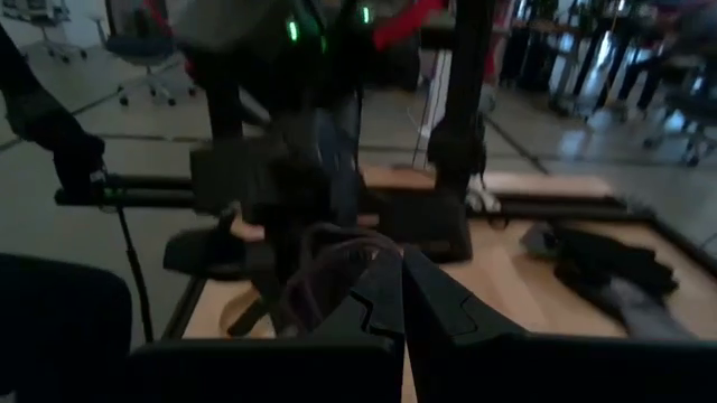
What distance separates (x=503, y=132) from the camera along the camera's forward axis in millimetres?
3343

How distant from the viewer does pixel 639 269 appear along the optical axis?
1.643ft

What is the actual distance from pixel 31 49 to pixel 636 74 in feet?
21.20

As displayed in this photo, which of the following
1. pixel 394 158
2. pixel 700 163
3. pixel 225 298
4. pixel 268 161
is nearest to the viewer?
pixel 268 161

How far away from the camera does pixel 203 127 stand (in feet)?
9.39

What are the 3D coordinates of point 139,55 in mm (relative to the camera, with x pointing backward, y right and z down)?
(-3210, -1978, -1320)

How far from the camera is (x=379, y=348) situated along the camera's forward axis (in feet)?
0.12

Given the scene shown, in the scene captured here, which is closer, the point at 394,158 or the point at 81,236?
the point at 81,236

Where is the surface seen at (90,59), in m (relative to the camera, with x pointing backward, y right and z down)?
(-4.318, -3.254, -1.723)

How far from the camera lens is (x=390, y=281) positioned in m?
0.08

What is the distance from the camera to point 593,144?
128.03 inches

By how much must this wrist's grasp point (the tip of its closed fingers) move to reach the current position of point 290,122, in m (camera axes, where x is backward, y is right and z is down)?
(-0.060, -0.043, -0.056)

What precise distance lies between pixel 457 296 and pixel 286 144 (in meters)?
0.11

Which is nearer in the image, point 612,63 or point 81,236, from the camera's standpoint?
point 81,236

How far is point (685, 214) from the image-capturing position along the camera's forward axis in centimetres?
227.7

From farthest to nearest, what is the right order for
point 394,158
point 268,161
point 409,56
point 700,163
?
1. point 700,163
2. point 394,158
3. point 409,56
4. point 268,161

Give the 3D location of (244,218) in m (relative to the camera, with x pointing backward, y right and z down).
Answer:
(-0.176, -0.056, 0.007)

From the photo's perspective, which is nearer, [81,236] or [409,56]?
[409,56]

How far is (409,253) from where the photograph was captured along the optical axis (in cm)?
9.8

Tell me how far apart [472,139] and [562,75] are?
4455mm

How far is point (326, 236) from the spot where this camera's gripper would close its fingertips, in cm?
9.4

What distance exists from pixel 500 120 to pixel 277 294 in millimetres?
3857

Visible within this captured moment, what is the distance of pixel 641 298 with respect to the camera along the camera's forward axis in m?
0.47

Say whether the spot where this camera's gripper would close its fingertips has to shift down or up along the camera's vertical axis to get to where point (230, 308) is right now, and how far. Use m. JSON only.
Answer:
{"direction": "down", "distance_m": 0.100}

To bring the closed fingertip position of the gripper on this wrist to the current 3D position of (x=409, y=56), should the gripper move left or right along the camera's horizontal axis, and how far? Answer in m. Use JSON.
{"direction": "right", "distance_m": 0.023}

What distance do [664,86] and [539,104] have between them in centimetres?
115.4

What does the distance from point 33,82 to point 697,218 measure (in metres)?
3.09
